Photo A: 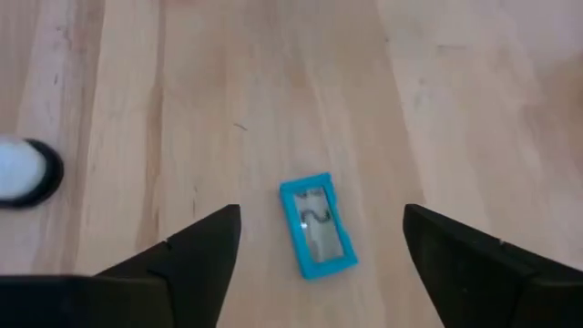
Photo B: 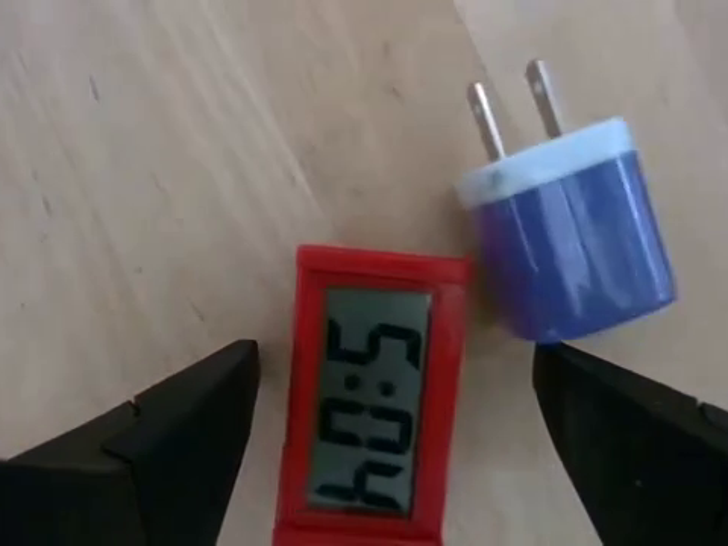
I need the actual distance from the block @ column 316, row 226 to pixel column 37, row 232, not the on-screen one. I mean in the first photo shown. 174 millimetres
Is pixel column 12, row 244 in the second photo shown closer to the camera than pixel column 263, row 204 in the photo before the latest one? Yes
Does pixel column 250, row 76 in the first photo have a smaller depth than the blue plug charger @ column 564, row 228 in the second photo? No
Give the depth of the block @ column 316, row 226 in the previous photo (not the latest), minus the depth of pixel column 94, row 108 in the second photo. 89 millimetres
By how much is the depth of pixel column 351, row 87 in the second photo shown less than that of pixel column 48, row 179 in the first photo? 69 millimetres
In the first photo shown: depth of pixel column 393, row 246 202 millimetres
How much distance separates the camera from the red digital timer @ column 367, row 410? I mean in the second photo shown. 102 millimetres
